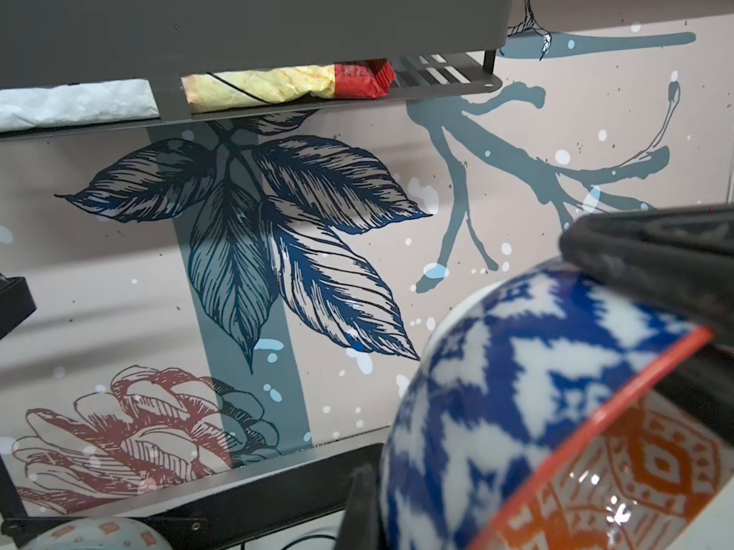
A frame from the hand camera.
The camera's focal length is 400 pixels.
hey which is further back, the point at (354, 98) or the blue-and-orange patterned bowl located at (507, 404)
The point at (354, 98)
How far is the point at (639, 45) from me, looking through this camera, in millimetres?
406mm
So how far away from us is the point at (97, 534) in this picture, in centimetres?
24.4cm
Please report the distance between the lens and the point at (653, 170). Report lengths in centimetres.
45.5cm
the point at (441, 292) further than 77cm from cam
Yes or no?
No
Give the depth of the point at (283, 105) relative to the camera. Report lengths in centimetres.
23.4cm
